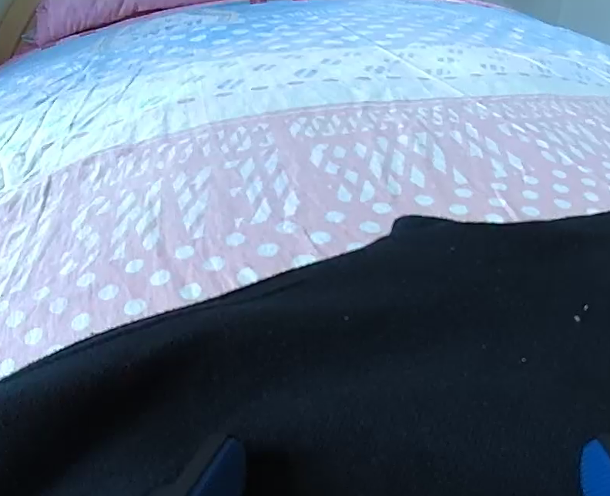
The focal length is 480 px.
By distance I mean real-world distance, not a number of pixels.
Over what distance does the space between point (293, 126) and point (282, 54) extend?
26.7 centimetres

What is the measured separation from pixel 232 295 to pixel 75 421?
0.220ft

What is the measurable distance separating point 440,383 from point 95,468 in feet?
0.332

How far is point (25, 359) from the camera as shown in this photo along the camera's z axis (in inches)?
6.72

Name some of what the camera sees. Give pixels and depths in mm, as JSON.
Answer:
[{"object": "bed", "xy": [285, 157], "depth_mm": 299}]

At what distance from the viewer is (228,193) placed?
265 millimetres

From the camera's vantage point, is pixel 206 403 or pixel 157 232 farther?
pixel 157 232

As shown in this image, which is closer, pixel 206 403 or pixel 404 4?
pixel 206 403

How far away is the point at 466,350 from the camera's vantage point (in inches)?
5.36

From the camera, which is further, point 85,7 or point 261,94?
point 85,7

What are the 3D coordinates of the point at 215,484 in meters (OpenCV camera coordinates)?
(-0.021, 0.048, 0.090)

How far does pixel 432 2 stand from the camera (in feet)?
4.067

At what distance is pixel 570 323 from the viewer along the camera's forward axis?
0.143 m

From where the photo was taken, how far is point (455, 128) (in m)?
0.335

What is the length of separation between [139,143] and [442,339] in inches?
11.29

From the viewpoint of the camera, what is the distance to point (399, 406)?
121 mm

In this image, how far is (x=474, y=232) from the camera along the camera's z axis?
180 mm

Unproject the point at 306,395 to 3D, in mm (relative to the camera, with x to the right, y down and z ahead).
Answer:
(0, 40, 126)
